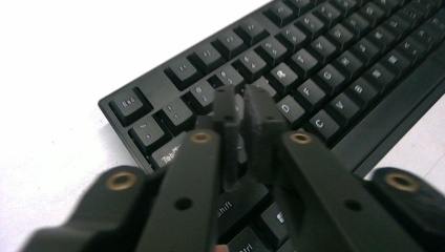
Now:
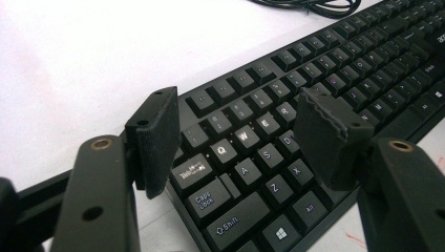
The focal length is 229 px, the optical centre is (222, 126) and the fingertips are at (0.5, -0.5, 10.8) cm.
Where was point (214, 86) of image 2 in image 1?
[197, 52]
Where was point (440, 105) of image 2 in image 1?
out of view
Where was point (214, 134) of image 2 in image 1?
[199, 108]
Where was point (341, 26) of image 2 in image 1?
out of view
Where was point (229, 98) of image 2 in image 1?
[214, 64]
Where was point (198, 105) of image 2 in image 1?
[179, 76]
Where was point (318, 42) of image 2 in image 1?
out of view
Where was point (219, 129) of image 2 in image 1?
[205, 102]
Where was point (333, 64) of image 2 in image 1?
[337, 13]
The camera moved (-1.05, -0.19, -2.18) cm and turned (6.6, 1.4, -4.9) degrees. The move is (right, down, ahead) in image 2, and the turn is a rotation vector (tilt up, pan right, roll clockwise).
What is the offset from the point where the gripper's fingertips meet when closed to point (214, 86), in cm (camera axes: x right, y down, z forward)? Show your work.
In image 1: (197, 52)
Lens distortion: small
With the camera's turn undone = (197, 52) rotated by (-6.6, -1.4, 4.9) degrees = (197, 78)
Parallax in x = 197 - 214 = -17 px
Pixels from centre = 197 - 222 = -25 px
Depth = (focal length * move right - pixels from centre * move ahead) / parallax = (229 * (-1.05) - (-25) * (-2.18)) / (-17) = (-240.45 - 54.5) / (-17) = -294.95 / (-17) = 17.3 cm
Right of the camera = (x - centre x) * depth / focal length = (214 - 222) * 17.3 / 229 = -0.6 cm
Down from the camera = (y - centre y) * depth / focal length = (86 - 126) * 17.3 / 229 = -3.0 cm
Offset = (right, down, depth) - fingertips = (-0.6, -3.0, 17.3) - (0.5, -0.5, 10.8) = (-1.1, -2.5, 6.5) cm
Would closing now pinch that exact spot? no
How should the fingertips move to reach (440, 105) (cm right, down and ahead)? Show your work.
In image 1: out of view, so can't triangulate
Depth ≈ 18.9 cm
Right of the camera ≈ 18.2 cm
Down from the camera ≈ -1.7 cm
Offset = (right, down, depth) - fingertips = (18.2, -1.7, 18.9) - (0.5, -0.5, 10.8) = (17.7, -1.2, 8.1) cm
Would closing now pinch that exact spot? no
